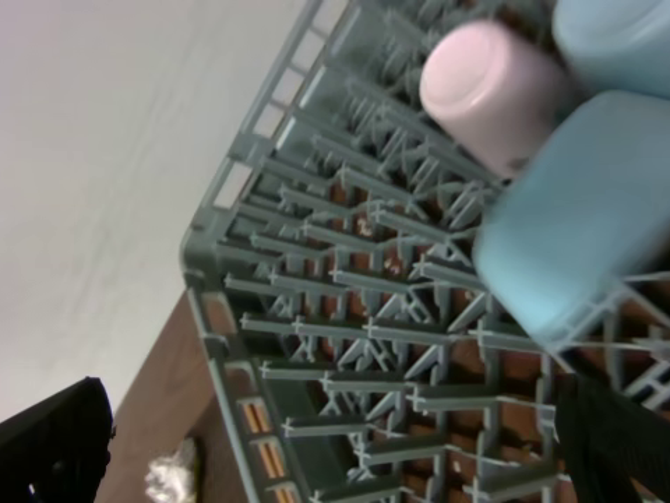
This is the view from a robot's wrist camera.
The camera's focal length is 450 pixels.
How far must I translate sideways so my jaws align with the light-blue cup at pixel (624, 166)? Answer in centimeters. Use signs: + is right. 11.1
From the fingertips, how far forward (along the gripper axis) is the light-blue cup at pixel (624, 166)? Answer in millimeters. 94
